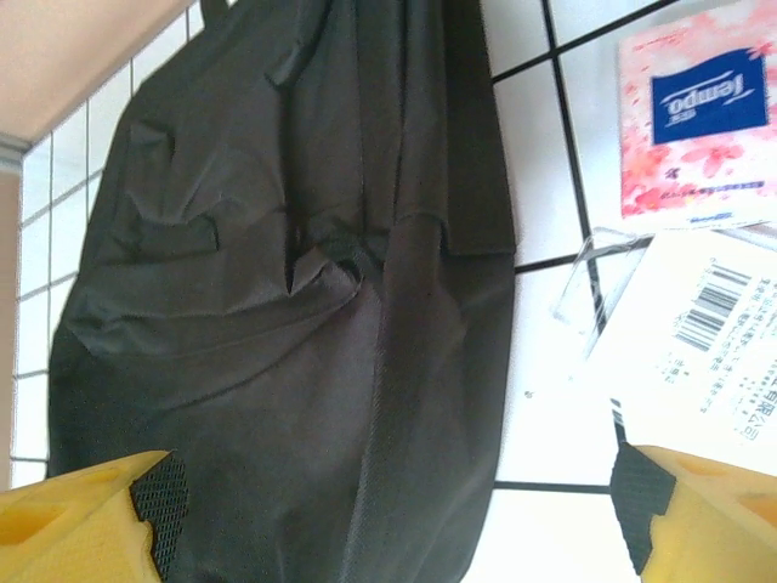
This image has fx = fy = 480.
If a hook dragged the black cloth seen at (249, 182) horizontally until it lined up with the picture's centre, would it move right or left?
Right
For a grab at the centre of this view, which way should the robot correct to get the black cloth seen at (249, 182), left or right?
Left
